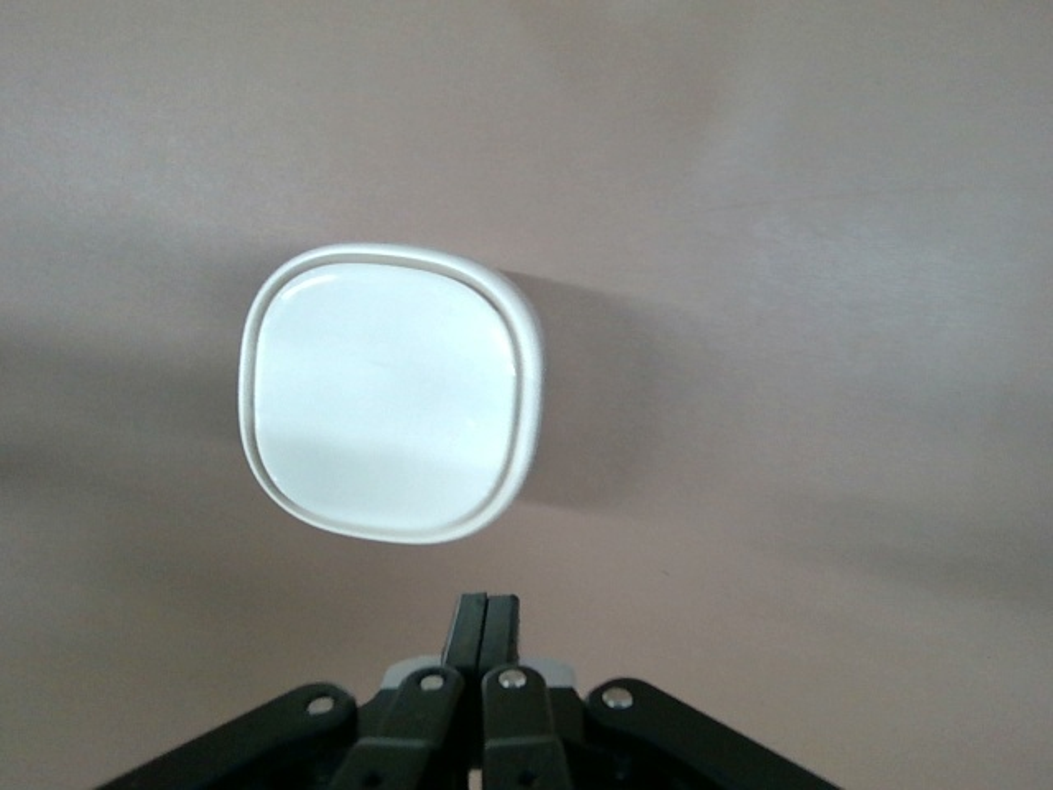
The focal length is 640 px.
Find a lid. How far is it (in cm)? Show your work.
Location: (389, 387)
Edge pixels: (240, 381), (539, 406)
Apparent span = √((539 − 240)² + (406 − 381)²) = 300 px
Physical span ≈ 13.3 cm
Distance from the camera = focal length × physical span ÷ apparent span = 640 × 13.3 ÷ 300 = 28.4 cm
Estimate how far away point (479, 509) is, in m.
0.286
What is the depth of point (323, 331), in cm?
27.2
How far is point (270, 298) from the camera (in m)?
0.274
